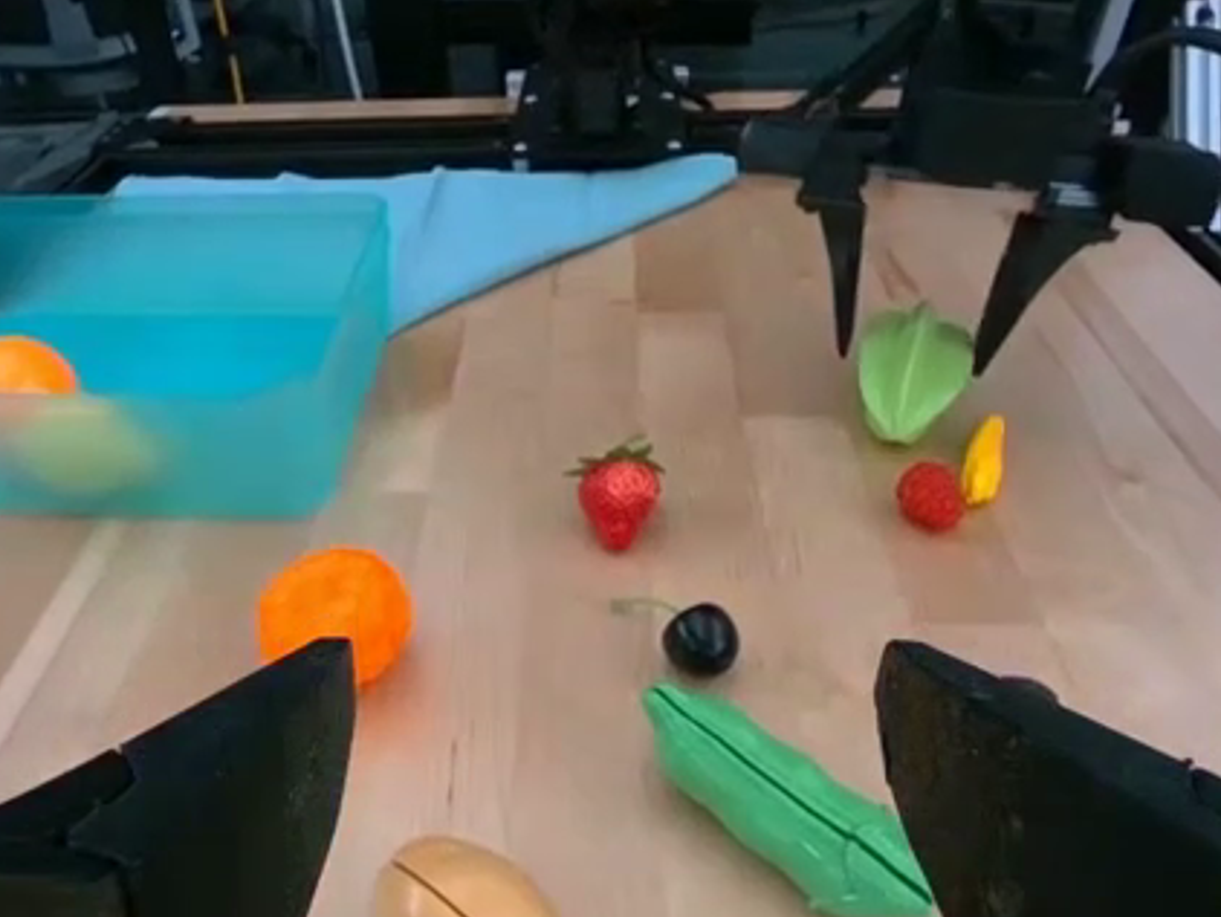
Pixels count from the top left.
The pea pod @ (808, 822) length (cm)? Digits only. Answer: 8.5
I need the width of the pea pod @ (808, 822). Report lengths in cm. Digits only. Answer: 2.9
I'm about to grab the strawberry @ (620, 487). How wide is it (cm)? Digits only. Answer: 3.0
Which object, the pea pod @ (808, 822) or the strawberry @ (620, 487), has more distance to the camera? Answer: strawberry
